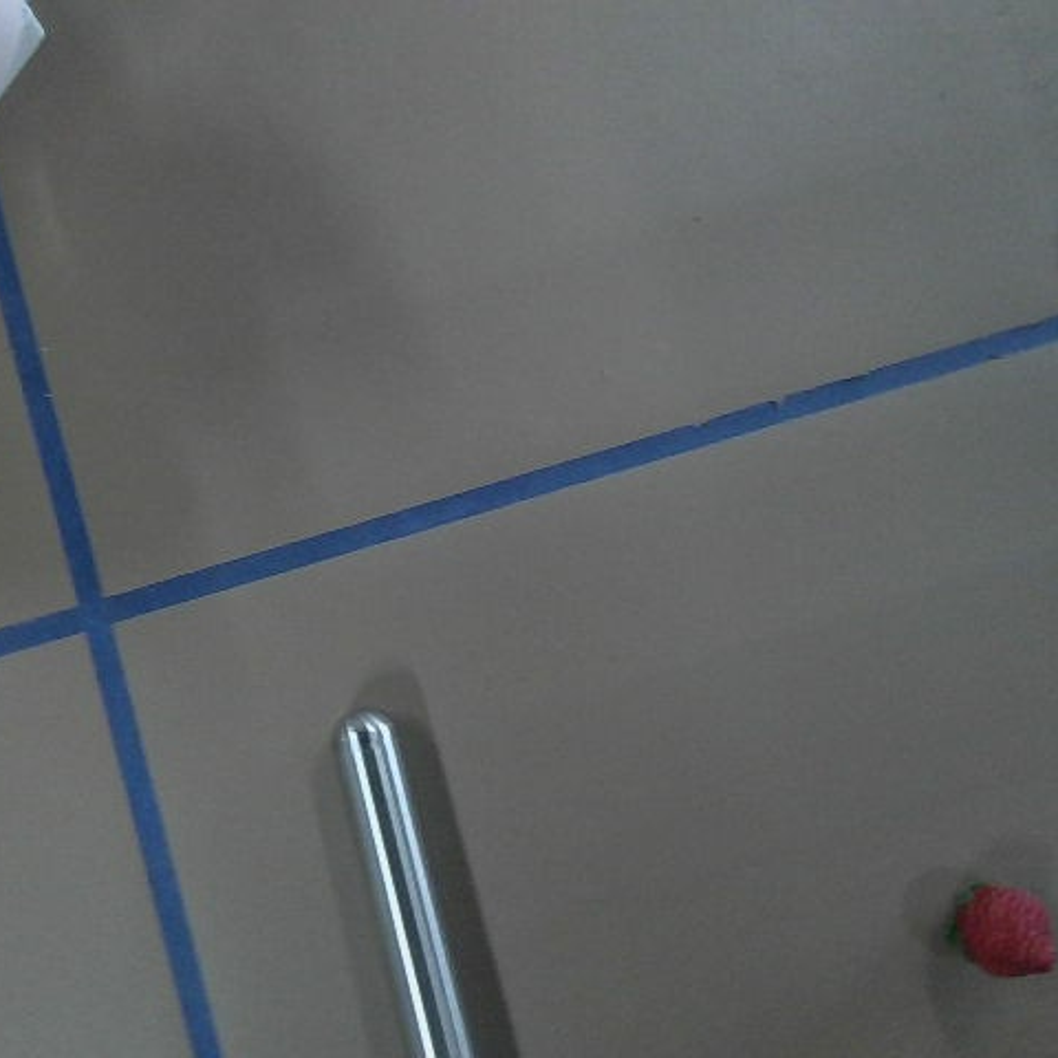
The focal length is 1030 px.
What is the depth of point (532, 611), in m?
0.381
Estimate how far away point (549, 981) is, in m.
0.370
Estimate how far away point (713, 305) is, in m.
0.395
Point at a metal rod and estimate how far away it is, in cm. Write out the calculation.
Pixel: (371, 761)
Opposite edges: (375, 894), (431, 881)
Span in the image = sqrt((431 - 375)**2 + (894 - 881)**2) = 57 px
Real span ~ 2.0 cm
Distance = focal length * real span / span in the image = 1030 * 2.0 / 57 = 36.1 cm
